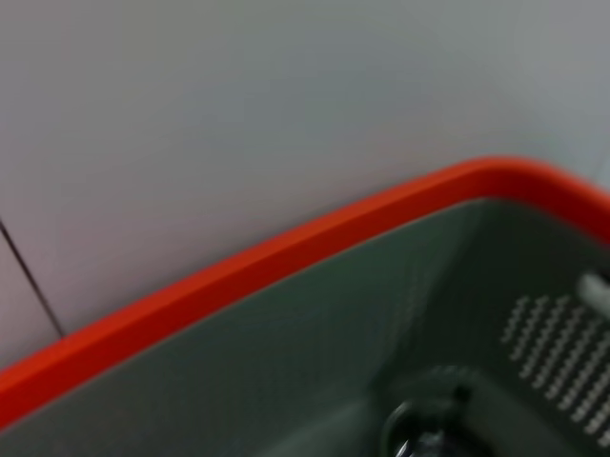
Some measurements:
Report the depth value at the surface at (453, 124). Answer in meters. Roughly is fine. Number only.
0.34

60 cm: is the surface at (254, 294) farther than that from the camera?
No

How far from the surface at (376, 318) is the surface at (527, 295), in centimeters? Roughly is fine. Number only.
9

